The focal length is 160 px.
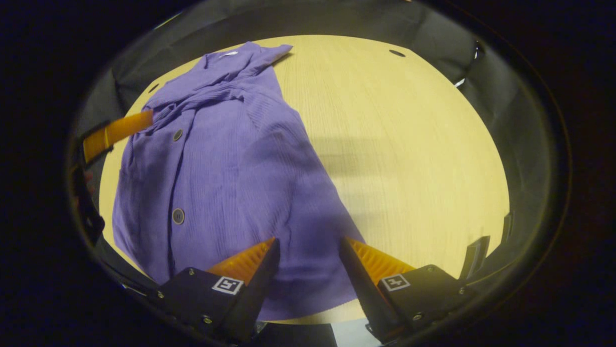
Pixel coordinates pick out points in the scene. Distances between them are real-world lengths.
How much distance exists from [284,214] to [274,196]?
2.2cm

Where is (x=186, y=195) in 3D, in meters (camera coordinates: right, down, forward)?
(-0.149, 0.029, 0.153)

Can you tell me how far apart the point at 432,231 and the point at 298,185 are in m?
0.171

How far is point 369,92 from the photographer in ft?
0.707

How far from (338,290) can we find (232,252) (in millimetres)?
116

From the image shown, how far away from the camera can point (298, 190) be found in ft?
0.499

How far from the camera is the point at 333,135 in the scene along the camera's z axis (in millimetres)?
184

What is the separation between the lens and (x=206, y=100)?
0.186 metres

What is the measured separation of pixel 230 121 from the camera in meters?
0.187

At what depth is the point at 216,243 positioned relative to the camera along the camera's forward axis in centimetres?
13.2

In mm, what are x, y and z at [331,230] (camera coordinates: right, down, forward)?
(22, 61, 141)

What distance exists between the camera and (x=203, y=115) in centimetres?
19.4

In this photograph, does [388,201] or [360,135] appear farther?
[360,135]

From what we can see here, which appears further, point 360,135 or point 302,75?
point 302,75

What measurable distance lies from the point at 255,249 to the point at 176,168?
0.533 feet

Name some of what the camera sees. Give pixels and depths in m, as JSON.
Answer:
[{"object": "counter", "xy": [413, 141], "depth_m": 0.180}, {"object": "garment", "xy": [224, 161], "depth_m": 0.167}]

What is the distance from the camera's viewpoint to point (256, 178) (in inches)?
5.93

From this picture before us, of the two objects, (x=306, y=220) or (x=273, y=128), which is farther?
(x=273, y=128)
